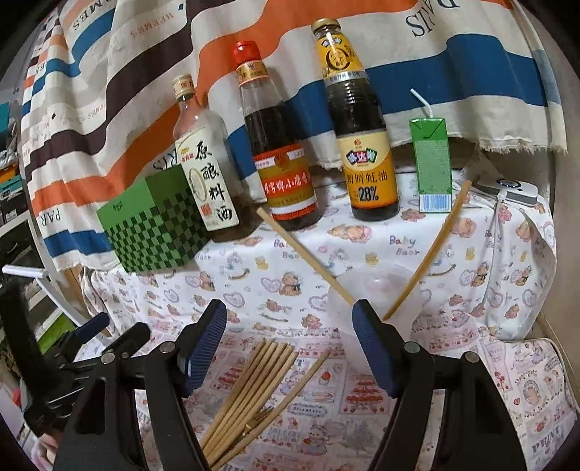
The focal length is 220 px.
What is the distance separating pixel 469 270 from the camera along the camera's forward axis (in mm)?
213

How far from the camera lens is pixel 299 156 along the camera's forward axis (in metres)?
0.246

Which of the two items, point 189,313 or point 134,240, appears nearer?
point 134,240

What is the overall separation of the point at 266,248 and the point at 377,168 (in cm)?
15.5

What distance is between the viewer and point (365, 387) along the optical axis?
0.201 meters

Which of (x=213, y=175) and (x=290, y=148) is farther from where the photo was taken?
(x=213, y=175)

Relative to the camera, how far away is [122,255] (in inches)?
12.22

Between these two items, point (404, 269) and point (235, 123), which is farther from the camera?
point (235, 123)

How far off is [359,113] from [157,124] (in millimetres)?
331

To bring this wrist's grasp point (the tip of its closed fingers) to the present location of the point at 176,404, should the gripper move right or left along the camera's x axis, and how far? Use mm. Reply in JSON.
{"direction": "left", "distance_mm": 35}

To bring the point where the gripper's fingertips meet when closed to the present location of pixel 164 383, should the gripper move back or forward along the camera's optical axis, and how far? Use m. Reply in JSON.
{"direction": "back", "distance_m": 0.075}

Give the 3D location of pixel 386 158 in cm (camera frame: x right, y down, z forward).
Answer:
(9.9, -8.8, 20.3)

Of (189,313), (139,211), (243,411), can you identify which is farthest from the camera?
(189,313)

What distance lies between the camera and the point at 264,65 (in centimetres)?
20.3

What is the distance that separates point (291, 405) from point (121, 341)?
0.615ft

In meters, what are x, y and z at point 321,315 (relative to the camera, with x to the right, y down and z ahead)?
(0.043, 0.099, 0.298)

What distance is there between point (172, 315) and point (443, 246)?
46.7 centimetres

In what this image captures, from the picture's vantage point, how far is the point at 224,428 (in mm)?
182

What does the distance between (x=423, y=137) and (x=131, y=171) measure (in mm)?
464

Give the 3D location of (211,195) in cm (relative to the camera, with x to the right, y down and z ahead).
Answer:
(-10.5, -6.5, 27.8)

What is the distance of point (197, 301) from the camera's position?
34.7 centimetres

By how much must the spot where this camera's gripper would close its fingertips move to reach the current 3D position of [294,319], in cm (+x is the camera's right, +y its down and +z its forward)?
(0.4, 7.3, 18.4)

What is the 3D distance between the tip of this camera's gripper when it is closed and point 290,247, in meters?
0.131

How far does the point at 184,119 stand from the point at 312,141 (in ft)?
0.572

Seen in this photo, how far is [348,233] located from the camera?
236mm

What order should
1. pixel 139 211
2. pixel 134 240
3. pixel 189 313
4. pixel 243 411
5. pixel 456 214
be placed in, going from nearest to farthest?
pixel 456 214
pixel 243 411
pixel 139 211
pixel 134 240
pixel 189 313

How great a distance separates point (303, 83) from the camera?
213mm
